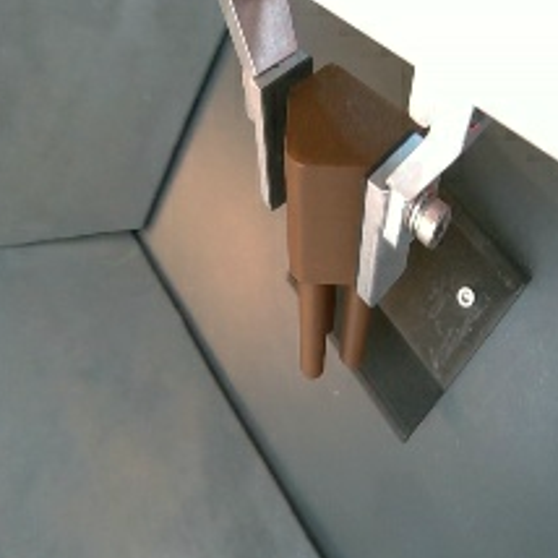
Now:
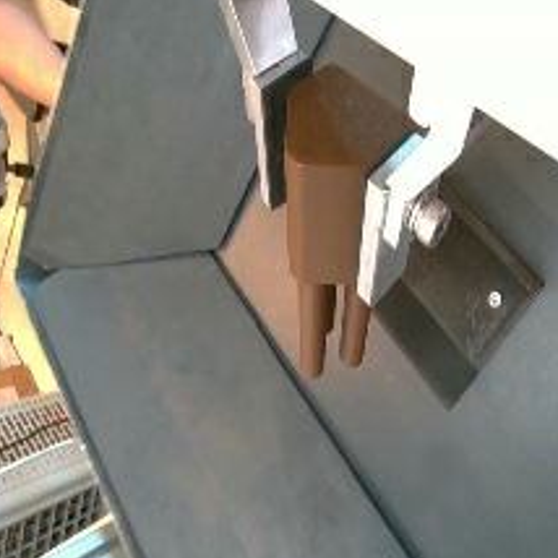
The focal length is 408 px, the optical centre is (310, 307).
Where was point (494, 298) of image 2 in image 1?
[464, 296]
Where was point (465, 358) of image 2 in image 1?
[427, 373]
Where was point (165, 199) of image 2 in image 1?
[72, 167]
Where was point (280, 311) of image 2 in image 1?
[211, 307]
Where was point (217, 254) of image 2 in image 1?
[141, 236]
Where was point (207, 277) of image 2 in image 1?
[127, 264]
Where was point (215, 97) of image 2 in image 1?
[124, 38]
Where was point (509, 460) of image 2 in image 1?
[483, 505]
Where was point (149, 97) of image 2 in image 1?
[40, 35]
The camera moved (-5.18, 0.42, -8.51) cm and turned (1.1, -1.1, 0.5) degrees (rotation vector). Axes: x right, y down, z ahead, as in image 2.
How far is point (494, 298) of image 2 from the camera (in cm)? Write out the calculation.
In image 1: (464, 296)
Lens distortion: small
Without the rotation = (464, 296) rotated by (-1.1, 1.1, -0.5) degrees = (473, 302)
Disparity in x = 473 - 494 = -21 px
Pixels from centre = 473 - 310 = 163 px
Depth = (focal length * move right - pixels from centre * move ahead) / disparity = (408 * (-5.18) - 163 * (-8.51)) / (-21) = (-2113.44 - (-1387.13)) / (-21) = -726.31 / (-21) = 34.6 cm
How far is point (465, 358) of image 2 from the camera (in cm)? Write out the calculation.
In image 1: (427, 373)
Lens distortion: small, but non-square pixels can throw off triangulation
Estimated depth ~ 36.2 cm
